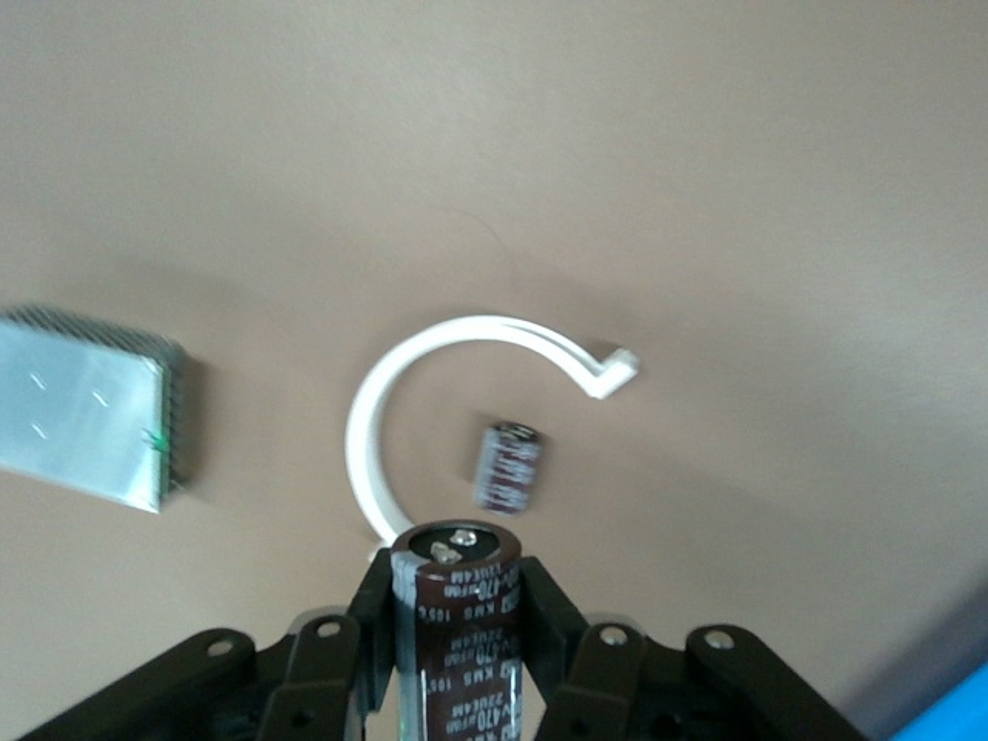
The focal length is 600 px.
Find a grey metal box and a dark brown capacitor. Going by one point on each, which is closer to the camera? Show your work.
Grey metal box: pixel (87, 411), depth ≈ 35.4 cm
Dark brown capacitor: pixel (463, 647), depth ≈ 12.6 cm
Compare the depths: 12.6 < 35.4
Closer: dark brown capacitor
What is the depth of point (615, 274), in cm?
32.2
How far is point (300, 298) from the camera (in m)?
0.354
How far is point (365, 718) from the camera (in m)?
0.121
